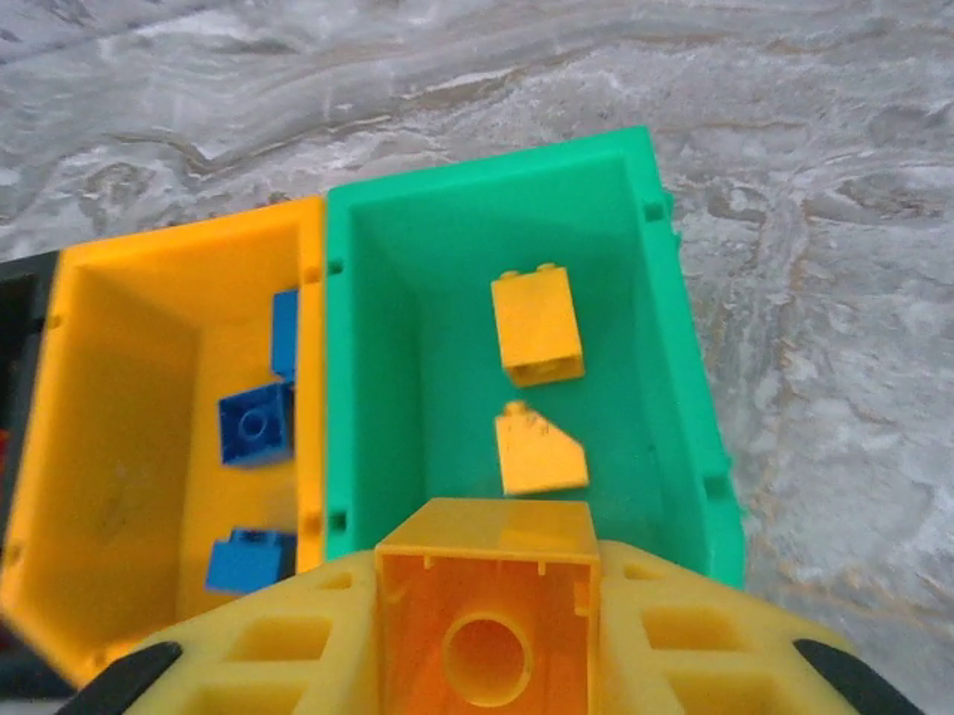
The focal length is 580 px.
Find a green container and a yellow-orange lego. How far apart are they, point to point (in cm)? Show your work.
Green container: at (419, 239), depth ≈ 23.8 cm
Yellow-orange lego: at (538, 334), depth ≈ 23.2 cm
Difference across the image ≈ 6.2 cm
Depth difference = 23.8 - 23.2 = 0.6 cm
Straight-line distance = √(difference across the image² + depth difference²) = √(6.2² + 0.6²) = 6.2 cm
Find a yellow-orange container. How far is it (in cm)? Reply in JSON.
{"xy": [160, 313], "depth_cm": 27.8}
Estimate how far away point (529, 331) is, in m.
0.233
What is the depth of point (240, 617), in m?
0.069
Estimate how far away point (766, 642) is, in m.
0.062
